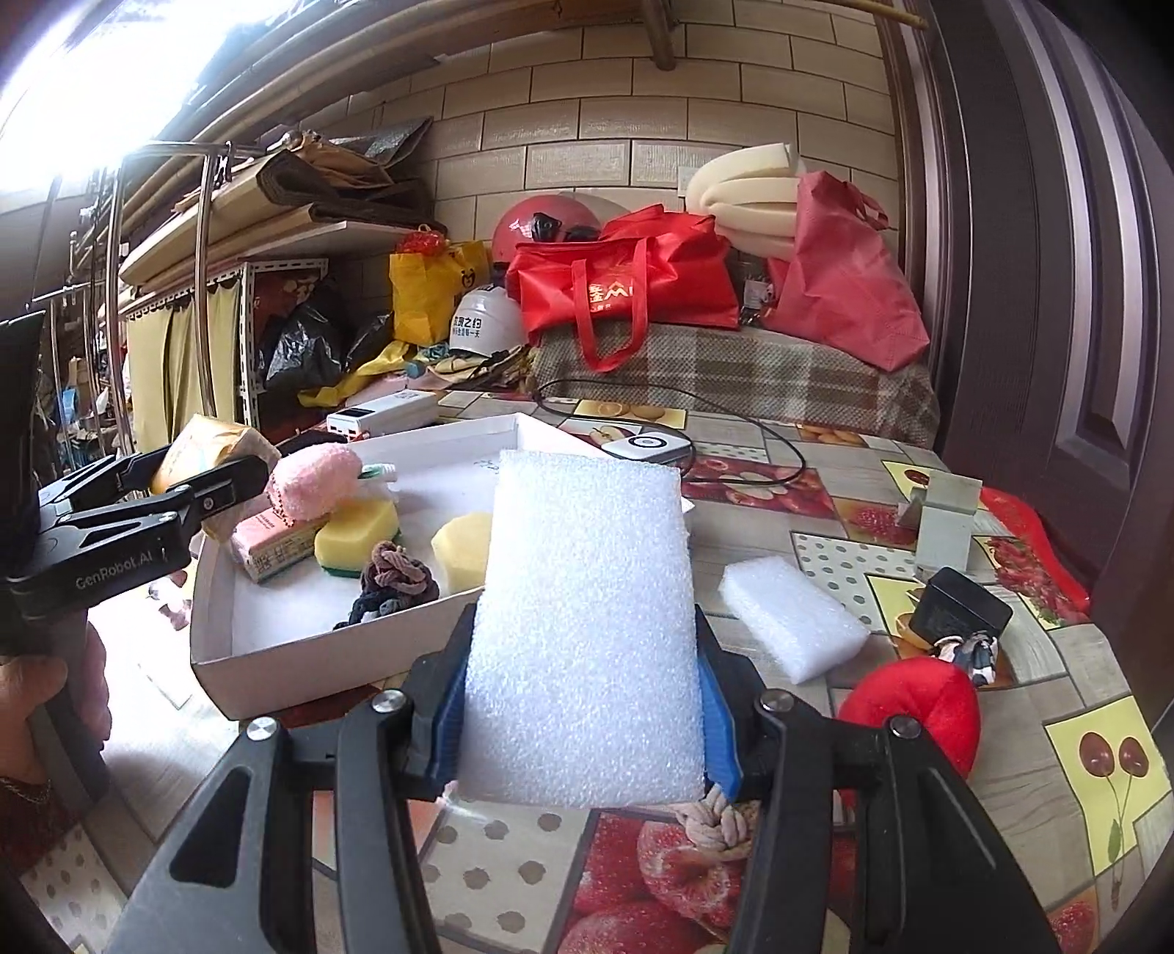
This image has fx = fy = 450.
In reality, the white foam block at <580, 687> is five centimetres wide.
In the comparison between the white foam block at <580, 687> and the red plush at <931, 690>, the closer to the camera is the white foam block.
The yellow sponge at <344, 544> sits twenty-five centimetres from the camera.
Measured in 3D, the distance from the red plush at <931, 690> to the yellow sponge at <344, 544> is thirty centimetres.
